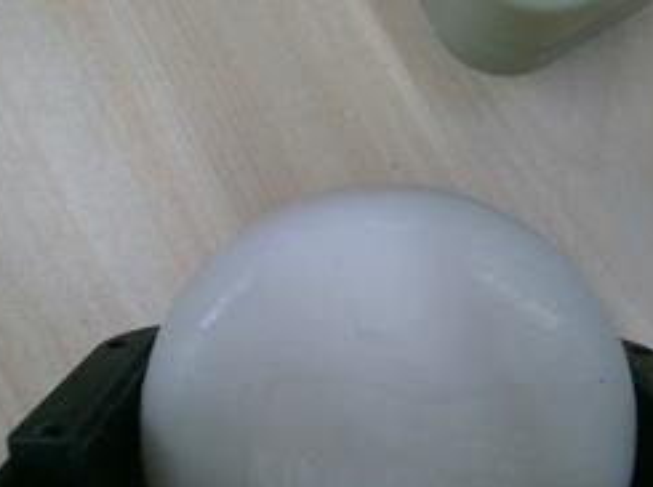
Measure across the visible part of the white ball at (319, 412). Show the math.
Physical size ≈ 6.1 cm
Edge pixels: (145, 412), (633, 412)
Size in pixels = 633 − 145 = 488 px
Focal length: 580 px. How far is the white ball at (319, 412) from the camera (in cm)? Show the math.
Depth = focal length × physical size ÷ size in pixels = 580 × 6.1 ÷ 488 = 7.2 cm
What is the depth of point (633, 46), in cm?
14.8
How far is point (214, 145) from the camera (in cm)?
15.5
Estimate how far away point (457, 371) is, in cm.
6.6
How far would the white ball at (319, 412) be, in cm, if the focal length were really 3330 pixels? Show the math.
Depth = focal length × physical size ÷ size in pixels = 3330 × 6.1 ÷ 488 = 41.6 cm
